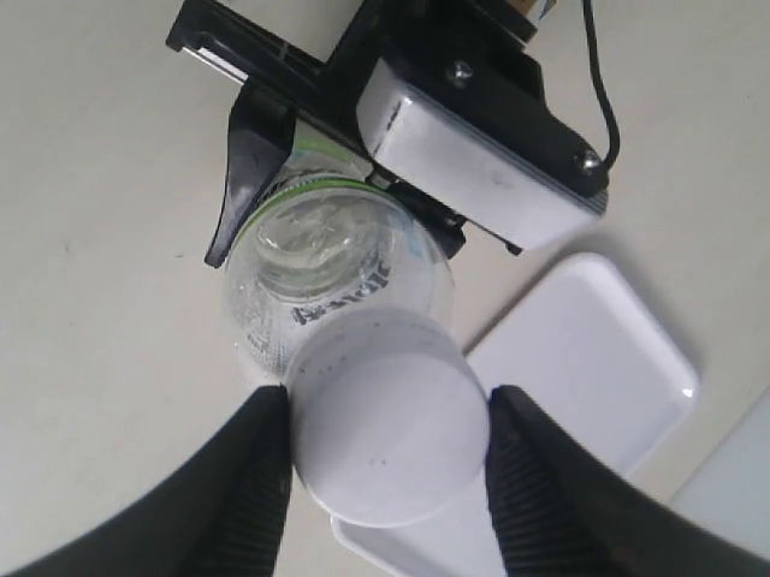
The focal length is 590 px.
From the jaws, how far left or right is the white tray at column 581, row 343? No need to be exact. 135 mm right
In the approach direction, what's the distance between the fingertips and the white tray? No need to be exact. roughly 256 mm
